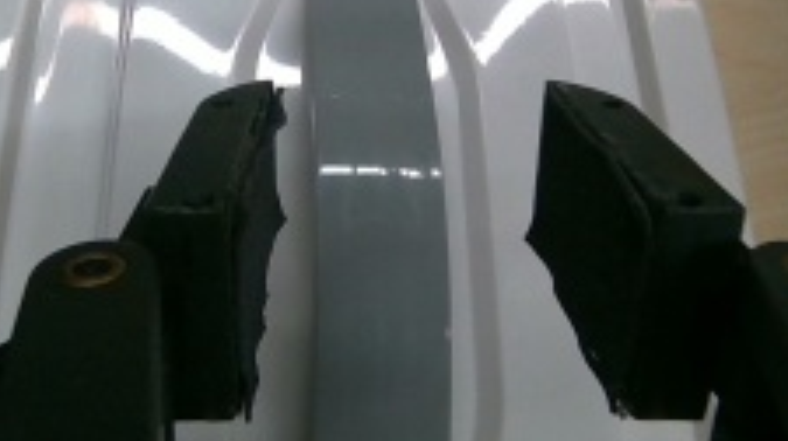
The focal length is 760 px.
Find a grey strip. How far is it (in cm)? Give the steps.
Pixel: (379, 414)
Edges: (316, 244), (445, 242)
Size in the image = √((445 - 316)² + (244 - 242)²) = 129 px
Physical size ≈ 2.4 cm
Distance from the camera = focal length × physical size / size in the image = 760 × 2.4 / 129 = 14.1 cm
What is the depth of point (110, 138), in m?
0.159
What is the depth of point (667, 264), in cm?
7.6
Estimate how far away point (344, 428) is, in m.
0.132
